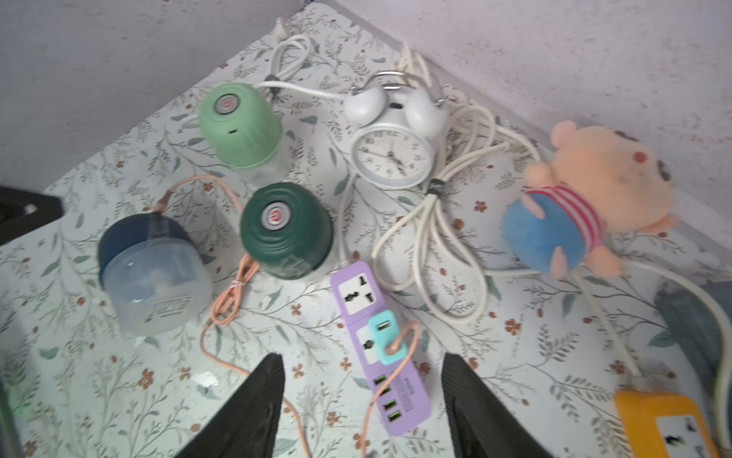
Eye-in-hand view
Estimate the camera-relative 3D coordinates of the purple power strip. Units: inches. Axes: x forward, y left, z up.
[11.4, 0.4, -2.5]
